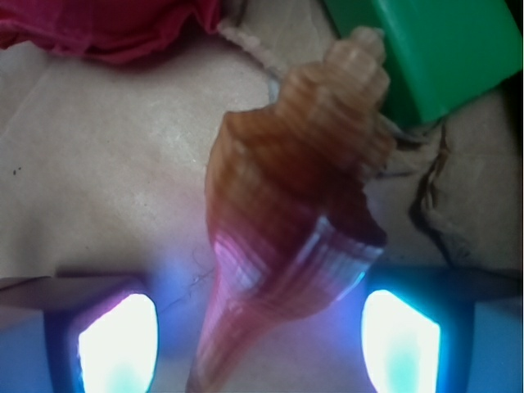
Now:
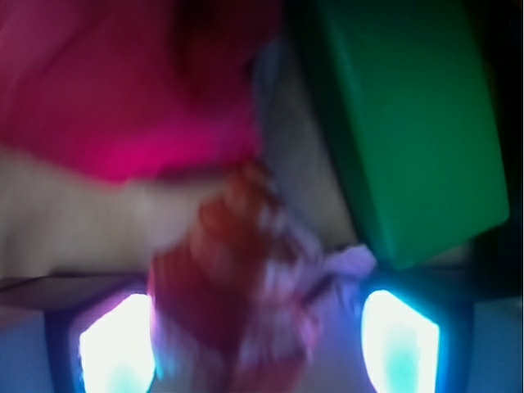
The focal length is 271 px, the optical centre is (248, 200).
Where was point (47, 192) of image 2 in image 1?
[49, 95]
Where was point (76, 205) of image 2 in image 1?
[78, 100]
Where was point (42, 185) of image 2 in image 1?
[44, 89]
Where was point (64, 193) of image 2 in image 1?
[65, 92]
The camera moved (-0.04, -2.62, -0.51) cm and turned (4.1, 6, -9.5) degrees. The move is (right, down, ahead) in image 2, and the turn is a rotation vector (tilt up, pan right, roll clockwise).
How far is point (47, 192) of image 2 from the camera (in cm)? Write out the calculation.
Match in image 1: (49, 95)
Lens distortion: too large to triangulate
Estimated depth ≈ 6.1 cm
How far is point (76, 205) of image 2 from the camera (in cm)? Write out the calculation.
Match in image 1: (78, 100)
Lens distortion: too large to triangulate
Estimated depth ≈ 6.2 cm
